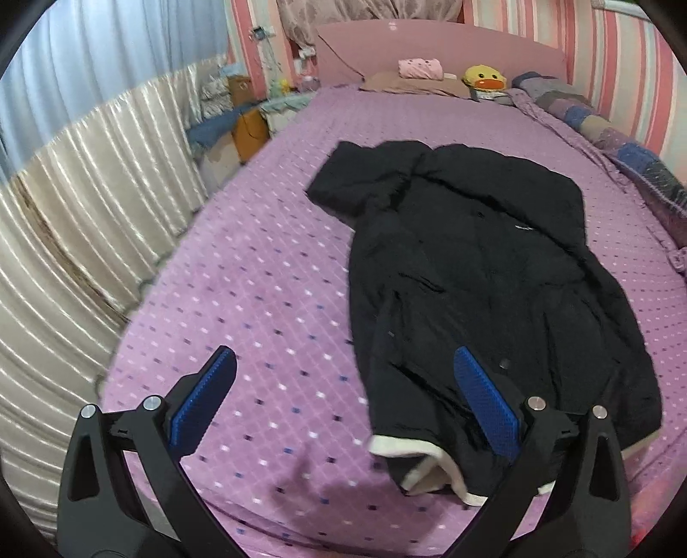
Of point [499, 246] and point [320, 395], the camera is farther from point [499, 246].
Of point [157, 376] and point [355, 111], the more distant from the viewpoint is point [355, 111].
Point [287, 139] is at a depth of 87cm.
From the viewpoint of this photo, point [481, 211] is 45cm away.
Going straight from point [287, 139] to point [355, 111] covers 38cm.
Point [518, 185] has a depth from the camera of 44cm.
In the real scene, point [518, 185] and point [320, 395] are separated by 53cm, point to point.
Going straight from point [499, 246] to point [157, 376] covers 58cm.
